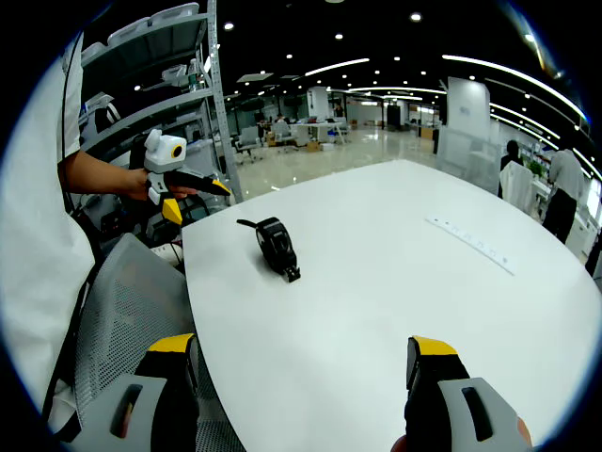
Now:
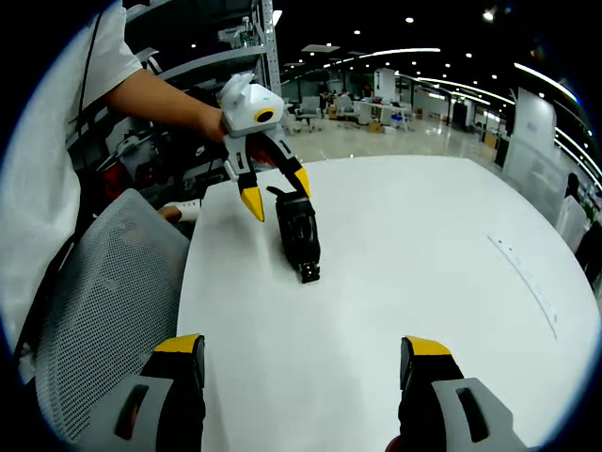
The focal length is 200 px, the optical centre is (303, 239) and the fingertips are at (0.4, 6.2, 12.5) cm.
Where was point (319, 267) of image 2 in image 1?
[298, 268]
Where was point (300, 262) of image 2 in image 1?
[283, 268]
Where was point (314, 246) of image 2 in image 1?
[291, 254]
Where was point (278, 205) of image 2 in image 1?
[259, 230]
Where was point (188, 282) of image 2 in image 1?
[196, 307]
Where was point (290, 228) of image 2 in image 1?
[272, 244]
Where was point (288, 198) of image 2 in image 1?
[264, 224]
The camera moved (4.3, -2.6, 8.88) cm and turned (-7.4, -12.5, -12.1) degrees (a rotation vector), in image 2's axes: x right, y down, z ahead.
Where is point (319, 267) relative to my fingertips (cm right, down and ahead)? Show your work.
Same point in image 1: (298, 268)
Lens distortion: small
Corrected for the turn = (298, 268) rotated by (7.4, 12.5, 12.1) degrees = (338, 245)
Parallax in y = 245 − 267 = -22 px
Pixels from centre = 245 − 239 = 6 px
Depth = (focal length × move down − pixels from centre × move ahead) / parallax = (200 × (-2.6) − 6 × 8.88) / (-22) = (-520 − 53.28) / (-22) = -573.28 / (-22) = 26.1 cm
Right of the camera = (x − centre x) × depth / focal length = (319 − 303) × 26.1 / 200 = 2.1 cm
Down from the camera = (y − centre y) × depth / focal length = (267 − 239) × 26.1 / 200 = 3.7 cm
Offset = (right, down, depth) − fingertips = (2.1, 3.7, 26.1) − (0.4, 6.2, 12.5) = (1.7, -2.5, 13.6) cm
Would closing now pinch that exact spot? no
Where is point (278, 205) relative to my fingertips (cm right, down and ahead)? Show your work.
Same point in image 1: (259, 230)
Lens distortion: small
Corrected for the turn = (259, 230) rotated by (7.4, 12.5, 12.1) degrees = (308, 200)
Parallax in x = 308 − 278 = 30 px
Pixels from centre = 308 − 303 = 5 px
Depth = (focal length × move right − pixels from centre × move ahead) / parallax = (200 × 4.3 − 5 × 8.88) / 30 = (860 − 44.4) / 30 = 815.6 / 30 = 27.2 cm
Right of the camera = (x − centre x) × depth / focal length = (278 − 303) × 27.2 / 200 = -3.4 cm
Down from the camera = (y − centre y) × depth / focal length = (205 − 239) × 27.2 / 200 = -4.6 cm
Offset = (right, down, depth) − fingertips = (-3.4, -4.6, 27.2) − (0.4, 6.2, 12.5) = (-3.8, -10.8, 14.7) cm
Would closing now pinch that exact spot? no
